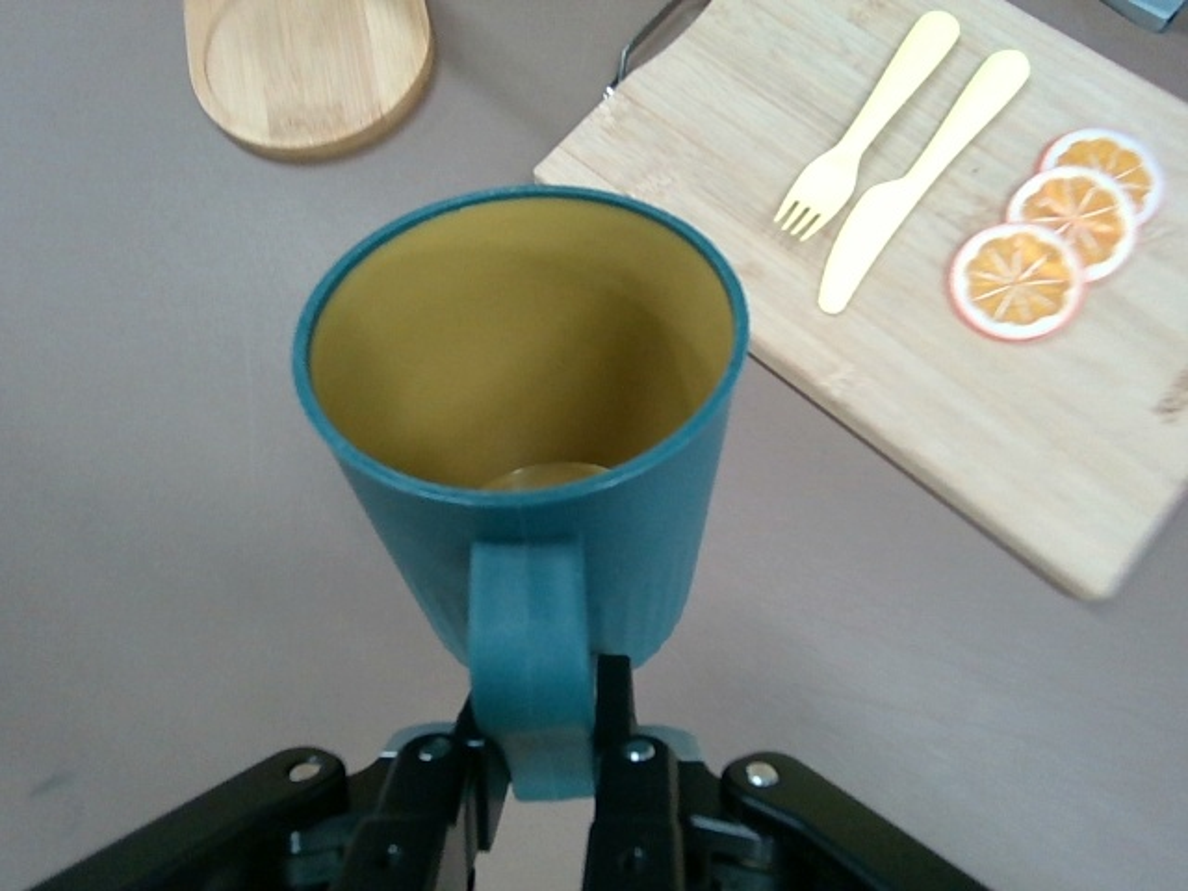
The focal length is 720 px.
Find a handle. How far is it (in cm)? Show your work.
Position in the image: (533, 632)
Opposite edges: (470, 672), (591, 670)
Size in the image = sqrt((591 - 470)**2 + (672 - 670)**2) = 121 px
Real size ~ 1.8 cm
Depth = focal length * real size / size in the image = 720 * 1.8 / 121 = 10.7 cm
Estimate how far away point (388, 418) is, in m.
0.162
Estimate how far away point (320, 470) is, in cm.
34.8
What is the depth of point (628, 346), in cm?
16.8
